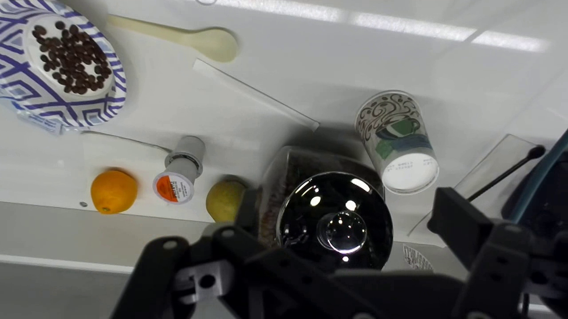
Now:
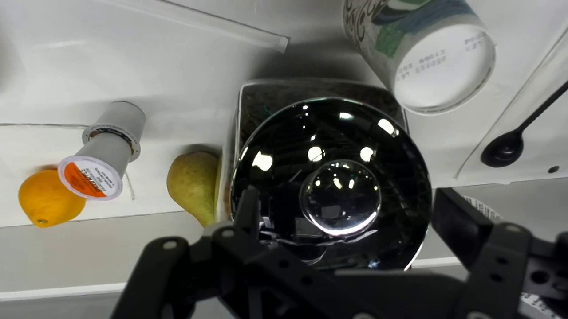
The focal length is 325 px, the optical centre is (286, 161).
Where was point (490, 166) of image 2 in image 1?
[433, 232]
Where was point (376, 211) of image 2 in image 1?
[360, 245]
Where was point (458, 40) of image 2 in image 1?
[420, 158]
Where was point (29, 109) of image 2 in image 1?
[124, 127]
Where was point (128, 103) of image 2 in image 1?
[198, 139]
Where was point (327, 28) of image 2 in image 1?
[345, 123]
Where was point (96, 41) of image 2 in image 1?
[195, 98]
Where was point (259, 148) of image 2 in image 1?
[301, 193]
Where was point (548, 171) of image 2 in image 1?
hidden
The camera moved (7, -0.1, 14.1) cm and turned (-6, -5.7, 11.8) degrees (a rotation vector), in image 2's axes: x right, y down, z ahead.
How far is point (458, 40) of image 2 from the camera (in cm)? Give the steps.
In image 1: (420, 158)
Lens distortion: small
Corrected for the turn = (420, 158) rotated by (6, 5.7, -11.8) degrees = (454, 91)
Shift in y = 91 - 40 = 51 px
Pixels from centre = 91 - 161 = -70 px
Depth = (focal length × move down - pixels from centre × move ahead) / shift = (325 × (-0.1) - (-70) × 14.1) / 51 = (-32.5 - (-987)) / 51 = 954.5 / 51 = 18.7 cm
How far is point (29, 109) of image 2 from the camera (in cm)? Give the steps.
In image 1: (124, 127)
Lens distortion: small
Corrected for the turn = (124, 127) rotated by (6, 5.7, -11.8) degrees = (154, 124)
Shift in x = 154 - 29 = 125 px
Pixels from centre = 154 - 286 = -132 px
Depth = (focal length × move right - pixels from centre × move ahead) / shift = (325 × 7 - (-132) × 14.1) / 125 = (2275 - (-1861.2)) / 125 = 4136.2 / 125 = 33.1 cm
